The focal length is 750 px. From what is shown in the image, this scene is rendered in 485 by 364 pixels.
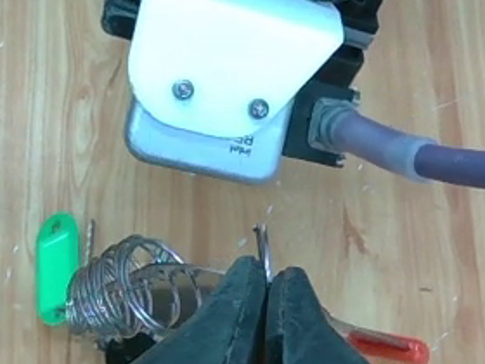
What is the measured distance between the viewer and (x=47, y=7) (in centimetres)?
35.0

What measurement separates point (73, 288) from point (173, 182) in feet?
0.234

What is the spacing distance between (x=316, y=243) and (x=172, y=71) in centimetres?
18.8

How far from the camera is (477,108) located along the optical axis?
40.5 cm

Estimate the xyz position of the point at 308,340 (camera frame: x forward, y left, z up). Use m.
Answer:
(0.099, -0.009, -0.021)

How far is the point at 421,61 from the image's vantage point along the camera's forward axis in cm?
40.1

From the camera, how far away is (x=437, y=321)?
366 mm

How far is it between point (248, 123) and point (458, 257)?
22.2 centimetres

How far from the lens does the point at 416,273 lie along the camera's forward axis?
369mm

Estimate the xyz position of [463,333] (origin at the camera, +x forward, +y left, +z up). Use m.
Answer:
(0.369, -0.113, -0.077)

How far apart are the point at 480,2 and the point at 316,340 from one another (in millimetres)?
371

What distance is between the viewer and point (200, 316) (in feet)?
0.372

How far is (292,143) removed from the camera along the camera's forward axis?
205 millimetres

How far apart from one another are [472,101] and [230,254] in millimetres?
165

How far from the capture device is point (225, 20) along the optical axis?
18.8cm

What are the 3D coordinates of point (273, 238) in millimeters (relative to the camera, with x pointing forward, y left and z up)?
(354, -15, -27)

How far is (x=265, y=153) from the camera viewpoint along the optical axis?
0.199 meters
